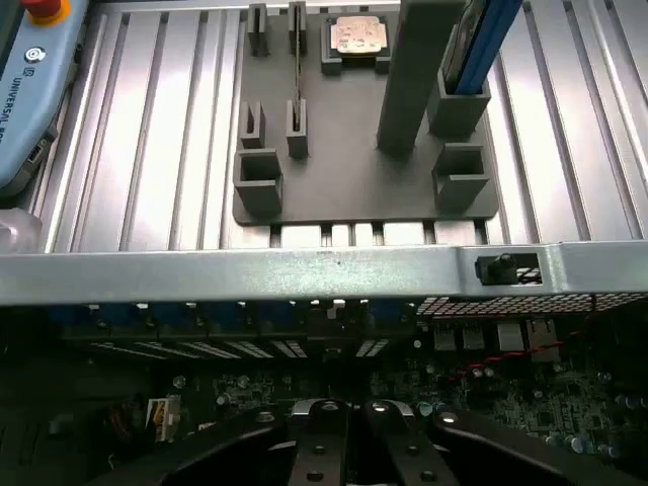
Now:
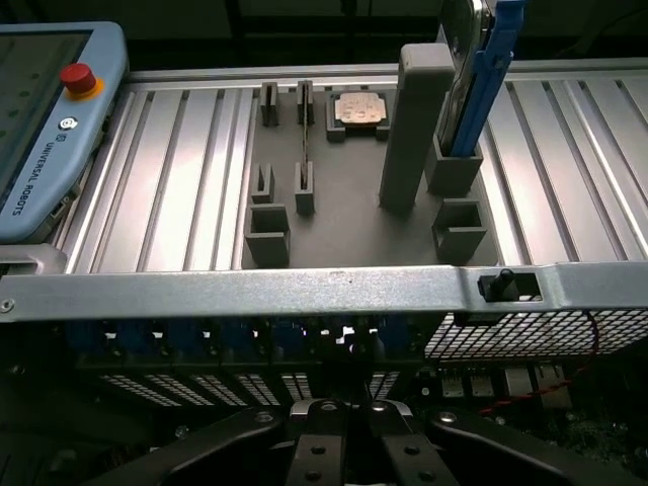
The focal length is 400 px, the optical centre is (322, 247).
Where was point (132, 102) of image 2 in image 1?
[105, 27]
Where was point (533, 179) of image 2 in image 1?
[542, 118]
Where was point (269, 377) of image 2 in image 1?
[260, 343]
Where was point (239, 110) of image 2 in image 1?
[225, 36]
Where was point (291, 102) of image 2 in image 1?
[282, 28]
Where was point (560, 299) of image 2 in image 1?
[561, 283]
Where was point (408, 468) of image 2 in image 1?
on the gripper
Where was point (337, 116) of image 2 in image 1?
[333, 45]
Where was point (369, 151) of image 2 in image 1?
[367, 85]
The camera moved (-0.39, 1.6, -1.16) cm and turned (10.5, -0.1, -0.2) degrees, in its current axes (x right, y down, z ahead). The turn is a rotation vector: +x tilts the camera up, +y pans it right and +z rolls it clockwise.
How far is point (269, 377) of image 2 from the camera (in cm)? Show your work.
Match in image 1: (260, 343)
Lens distortion: small
With the camera's turn undone = (260, 343) rotated by (-10.5, 0.1, 0.2) degrees = (256, 425)
Shift in y = 425 - 377 = 48 px
Pixels from centre = 425 - 247 = 178 px
Depth = (focal length * move down - pixels from centre * move ahead) / shift = (400 * 1.6 - 178 * (-1.16)) / 48 = (640 - (-206.48)) / 48 = 846.48 / 48 = 17.6 cm
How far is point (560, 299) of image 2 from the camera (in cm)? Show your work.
Match in image 1: (561, 283)
Lens distortion: small
With the camera's turn undone = (561, 283) rotated by (-10.5, 0.1, 0.2) degrees = (570, 360)
Shift in y = 360 - 299 = 61 px
Pixels from centre = 360 - 247 = 113 px
Depth = (focal length * move down - pixels from centre * move ahead) / shift = (400 * 1.6 - 113 * (-1.16)) / 61 = (640 - (-131.08)) / 61 = 771.08 / 61 = 12.6 cm
